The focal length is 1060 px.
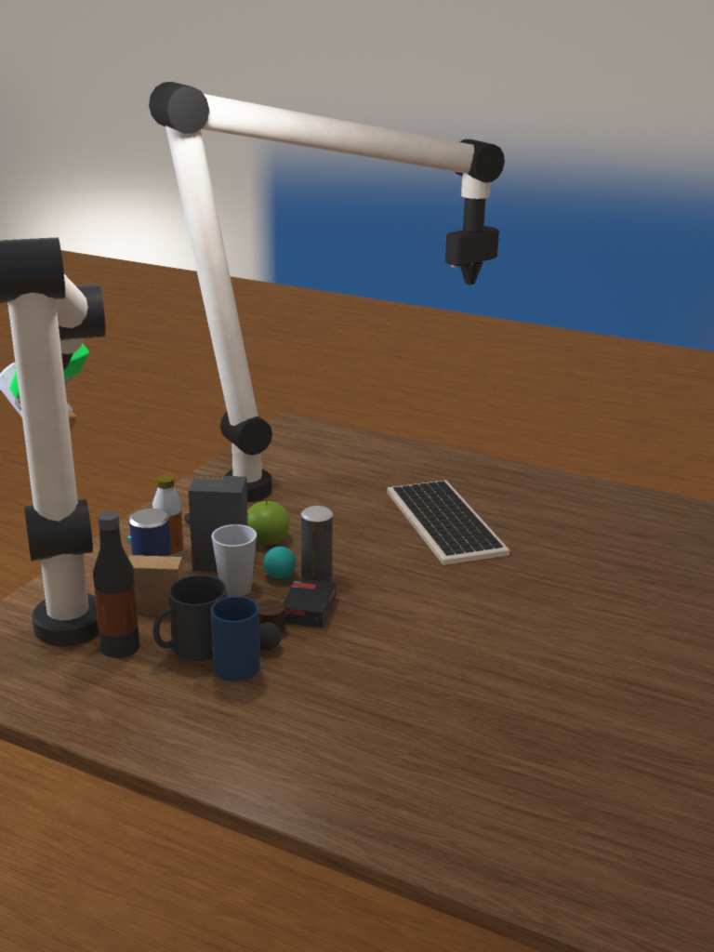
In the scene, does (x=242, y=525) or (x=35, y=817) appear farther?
(x=35, y=817)

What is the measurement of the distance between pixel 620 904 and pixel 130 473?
3.278m

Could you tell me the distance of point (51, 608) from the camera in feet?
5.386

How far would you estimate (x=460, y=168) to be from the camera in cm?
209.0

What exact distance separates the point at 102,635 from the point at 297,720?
1.118 ft

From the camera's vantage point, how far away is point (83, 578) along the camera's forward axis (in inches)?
64.67

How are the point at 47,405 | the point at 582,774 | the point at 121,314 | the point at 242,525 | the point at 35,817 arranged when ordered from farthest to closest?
the point at 121,314 → the point at 35,817 → the point at 242,525 → the point at 47,405 → the point at 582,774

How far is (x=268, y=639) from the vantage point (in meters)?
1.621

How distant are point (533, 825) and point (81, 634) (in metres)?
0.747

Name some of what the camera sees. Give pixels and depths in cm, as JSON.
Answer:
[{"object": "cup", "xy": [235, 557], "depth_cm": 174.0}]

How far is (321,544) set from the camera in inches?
69.91

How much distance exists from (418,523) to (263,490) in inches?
12.75

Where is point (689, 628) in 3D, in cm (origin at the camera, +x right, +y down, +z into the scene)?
(54.2, 24.8, 172.6)

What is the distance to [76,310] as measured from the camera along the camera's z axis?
1.629 metres

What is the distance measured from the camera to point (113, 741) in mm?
1446

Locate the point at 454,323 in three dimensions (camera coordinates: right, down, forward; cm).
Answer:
(55.9, -87.5, 608.8)

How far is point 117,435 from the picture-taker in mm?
4555

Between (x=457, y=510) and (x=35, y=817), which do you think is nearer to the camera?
(x=457, y=510)
